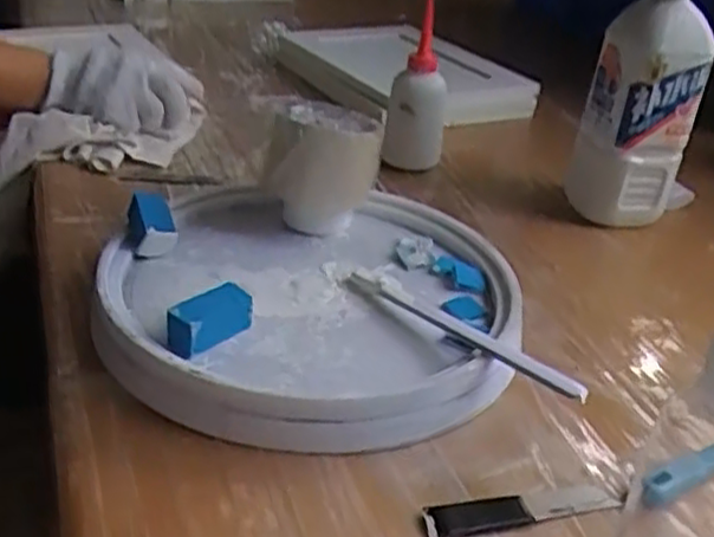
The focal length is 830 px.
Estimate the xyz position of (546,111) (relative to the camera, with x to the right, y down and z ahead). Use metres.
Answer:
(0.237, -0.196, 1.051)

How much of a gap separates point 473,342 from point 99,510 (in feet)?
0.832

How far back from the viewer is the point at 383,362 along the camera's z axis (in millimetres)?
512

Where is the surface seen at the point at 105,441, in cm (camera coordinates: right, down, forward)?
(-14.6, 10.1, 47.3)

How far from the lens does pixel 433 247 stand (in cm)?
65.7

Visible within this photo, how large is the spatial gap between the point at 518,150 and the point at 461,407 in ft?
2.005

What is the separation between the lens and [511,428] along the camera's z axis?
0.513 meters

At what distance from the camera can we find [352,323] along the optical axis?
22.23 inches

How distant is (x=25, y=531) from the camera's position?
4.392ft

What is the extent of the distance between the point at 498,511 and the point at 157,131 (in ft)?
1.805

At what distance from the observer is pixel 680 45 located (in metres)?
0.699

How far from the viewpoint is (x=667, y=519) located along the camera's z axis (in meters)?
0.450

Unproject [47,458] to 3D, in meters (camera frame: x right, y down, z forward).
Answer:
(-0.491, 0.301, 1.286)

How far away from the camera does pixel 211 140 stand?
2.759ft

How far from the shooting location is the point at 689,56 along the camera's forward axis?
2.305 ft

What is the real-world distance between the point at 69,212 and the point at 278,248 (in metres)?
0.201

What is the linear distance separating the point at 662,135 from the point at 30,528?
1153 millimetres

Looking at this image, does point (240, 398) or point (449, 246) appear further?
point (449, 246)

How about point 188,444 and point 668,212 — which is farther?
point 668,212

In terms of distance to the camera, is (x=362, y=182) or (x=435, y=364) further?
(x=362, y=182)

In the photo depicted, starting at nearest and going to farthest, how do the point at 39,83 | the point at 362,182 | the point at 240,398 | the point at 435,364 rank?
1. the point at 240,398
2. the point at 435,364
3. the point at 362,182
4. the point at 39,83

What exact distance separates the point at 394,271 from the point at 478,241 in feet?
0.261

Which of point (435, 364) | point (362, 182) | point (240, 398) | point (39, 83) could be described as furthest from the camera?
point (39, 83)
